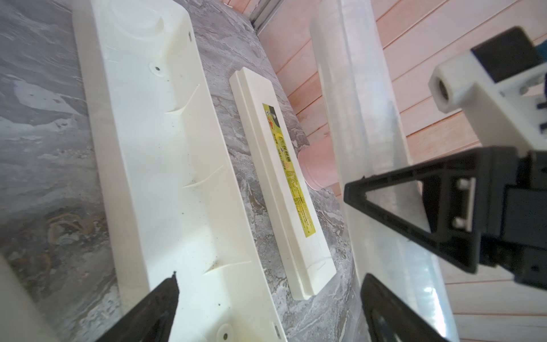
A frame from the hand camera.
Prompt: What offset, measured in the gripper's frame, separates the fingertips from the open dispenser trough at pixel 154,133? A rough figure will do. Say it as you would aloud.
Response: Left: twelve centimetres, up: three centimetres, forward: thirteen centimetres.

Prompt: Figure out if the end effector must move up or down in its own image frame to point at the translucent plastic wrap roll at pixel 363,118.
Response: Up.

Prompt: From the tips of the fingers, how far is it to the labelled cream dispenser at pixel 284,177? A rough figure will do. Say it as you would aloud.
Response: Twenty centimetres.

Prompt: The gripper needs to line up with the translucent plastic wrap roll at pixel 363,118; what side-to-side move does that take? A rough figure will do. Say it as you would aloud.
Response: Right: eight centimetres.

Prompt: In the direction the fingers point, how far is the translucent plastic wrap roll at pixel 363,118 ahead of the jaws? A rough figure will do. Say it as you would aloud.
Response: Eleven centimetres.

